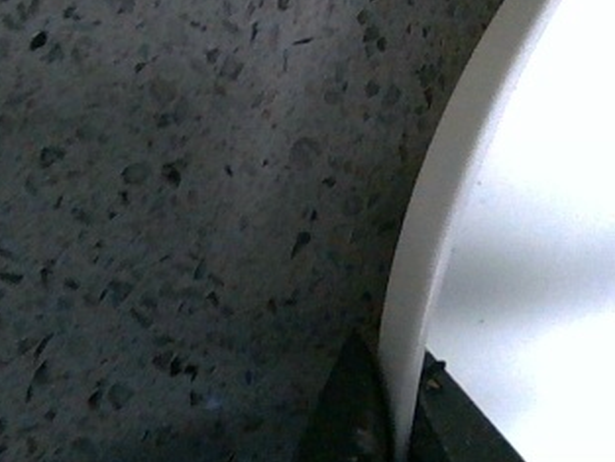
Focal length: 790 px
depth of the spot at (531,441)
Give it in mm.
115
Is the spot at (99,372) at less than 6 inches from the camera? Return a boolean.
true
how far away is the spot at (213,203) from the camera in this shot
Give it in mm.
92
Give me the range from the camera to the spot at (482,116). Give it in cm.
8.4
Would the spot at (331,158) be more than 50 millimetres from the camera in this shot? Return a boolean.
true
